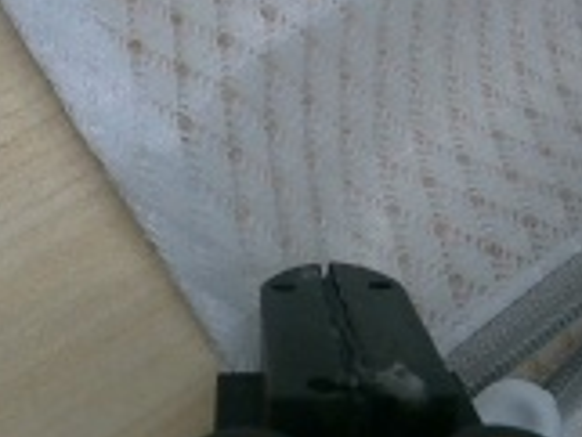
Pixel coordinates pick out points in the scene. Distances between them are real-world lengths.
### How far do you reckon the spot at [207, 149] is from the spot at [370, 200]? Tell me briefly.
My estimate is 2.7 cm.

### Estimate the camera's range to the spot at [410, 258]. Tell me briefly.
The spot at [410, 258] sits about 12.5 cm away.

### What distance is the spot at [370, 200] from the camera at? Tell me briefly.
Roughly 12.5 cm from the viewpoint.

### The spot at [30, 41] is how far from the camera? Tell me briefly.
Close to 11.6 cm.

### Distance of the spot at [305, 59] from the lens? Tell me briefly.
It's 12.5 cm away.

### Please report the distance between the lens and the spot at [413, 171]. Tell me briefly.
It's 12.8 cm away.

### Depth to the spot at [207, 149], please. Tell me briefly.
Around 12.0 cm.

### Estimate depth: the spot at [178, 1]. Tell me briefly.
About 12.2 cm.

